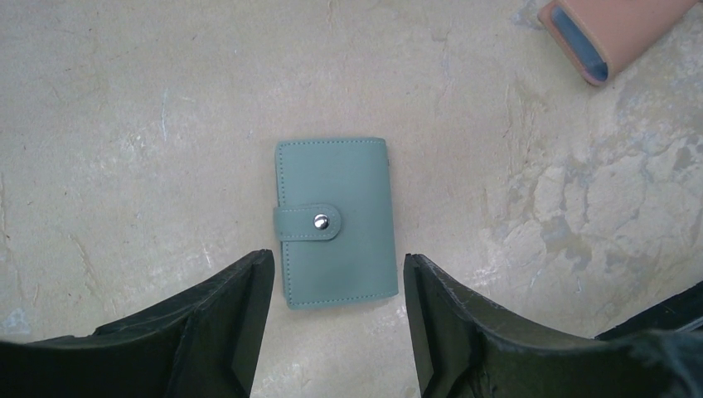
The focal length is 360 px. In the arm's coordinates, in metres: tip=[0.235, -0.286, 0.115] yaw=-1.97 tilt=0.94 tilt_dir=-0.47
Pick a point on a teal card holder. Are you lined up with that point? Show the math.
Teal card holder: at (332, 213)
Spot straight below the gripper: (331, 251)
Gap right in the picture ~ 0.001 m
Gap up in the picture ~ 0.024 m
Picture right, in the arm's axes = (cos(yaw), sin(yaw)) = (cos(-1.97), sin(-1.97)) = (-0.389, -0.921)
Picture up, in the arm's axes = (-sin(yaw), cos(yaw)) = (0.921, -0.389)
Move = gap right * picture right + gap up * picture up = 0.001 * (-0.389, -0.921) + 0.024 * (0.921, -0.389) = (0.022, -0.010) m
Goal = tip + move = (0.235, -0.286) + (0.022, -0.010) = (0.257, -0.296) m
Length of the move = sqrt(0.022**2 + (-0.010)**2) = 0.024 m
Lined up (within 0.02 m)? 0.024 >= 0.02, so no
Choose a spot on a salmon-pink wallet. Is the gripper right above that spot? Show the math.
Salmon-pink wallet: at (603, 31)
Spot straight below the gripper: (331, 251)
Gap right in the picture ~ 0.191 m
Gap up in the picture ~ 0.158 m
Picture right, in the arm's axes = (cos(yaw), sin(yaw)) = (cos(-1.97), sin(-1.97)) = (-0.389, -0.921)
Picture up, in the arm's axes = (-sin(yaw), cos(yaw)) = (0.921, -0.389)
Move = gap right * picture right + gap up * picture up = 0.191 * (-0.389, -0.921) + 0.158 * (0.921, -0.389) = (0.071, -0.237) m
Goal = tip + move = (0.235, -0.286) + (0.071, -0.237) = (0.306, -0.523) m
Length of the move = sqrt(0.071**2 + (-0.237)**2) = 0.247 m
Lined up (within 0.02 m)? 0.247 >= 0.02, so no
